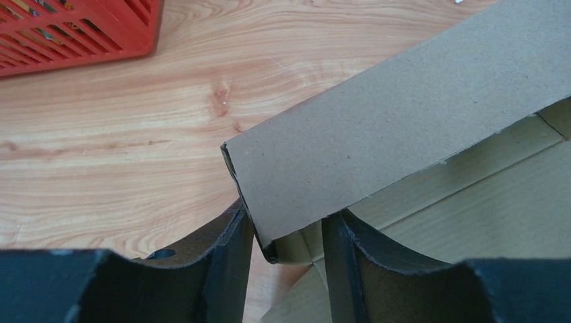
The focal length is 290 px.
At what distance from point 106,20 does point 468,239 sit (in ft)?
0.939

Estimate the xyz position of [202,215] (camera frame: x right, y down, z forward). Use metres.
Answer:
(-0.064, 0.037, 0.211)

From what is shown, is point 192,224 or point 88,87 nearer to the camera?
point 192,224

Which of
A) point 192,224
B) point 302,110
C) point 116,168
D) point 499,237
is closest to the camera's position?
point 302,110

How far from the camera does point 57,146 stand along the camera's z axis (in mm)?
259

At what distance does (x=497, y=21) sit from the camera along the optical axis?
0.110m

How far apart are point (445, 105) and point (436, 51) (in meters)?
0.024

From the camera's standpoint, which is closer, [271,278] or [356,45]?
[271,278]

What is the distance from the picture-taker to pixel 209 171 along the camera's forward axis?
221 millimetres

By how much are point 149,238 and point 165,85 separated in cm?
13.1

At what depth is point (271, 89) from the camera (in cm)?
23.0

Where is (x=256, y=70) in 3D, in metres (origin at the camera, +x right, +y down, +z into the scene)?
(-0.028, -0.077, 0.238)

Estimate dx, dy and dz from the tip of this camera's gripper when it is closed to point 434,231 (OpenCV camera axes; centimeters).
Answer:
(8.8, 2.3, 2.6)

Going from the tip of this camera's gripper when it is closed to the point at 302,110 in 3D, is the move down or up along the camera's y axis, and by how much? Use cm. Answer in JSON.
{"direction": "up", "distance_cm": 3.9}

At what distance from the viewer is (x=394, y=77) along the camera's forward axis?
0.112 m

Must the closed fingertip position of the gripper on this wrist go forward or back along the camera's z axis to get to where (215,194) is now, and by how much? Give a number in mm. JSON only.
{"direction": "forward", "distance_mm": 64}

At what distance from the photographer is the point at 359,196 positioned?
102 mm

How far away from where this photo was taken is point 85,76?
27.7cm

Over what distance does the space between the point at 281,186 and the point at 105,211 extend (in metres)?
0.190

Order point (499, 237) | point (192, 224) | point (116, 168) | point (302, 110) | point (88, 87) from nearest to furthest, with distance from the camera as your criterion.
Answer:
point (302, 110) < point (499, 237) < point (192, 224) < point (116, 168) < point (88, 87)

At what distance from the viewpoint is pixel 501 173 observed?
17.7 centimetres

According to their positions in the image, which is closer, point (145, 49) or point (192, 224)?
point (192, 224)

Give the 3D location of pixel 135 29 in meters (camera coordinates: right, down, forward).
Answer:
(-0.125, -0.109, 0.233)

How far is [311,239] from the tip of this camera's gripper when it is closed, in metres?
0.053

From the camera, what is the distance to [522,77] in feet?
0.328

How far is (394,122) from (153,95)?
221mm

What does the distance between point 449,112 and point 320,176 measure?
2.02 inches
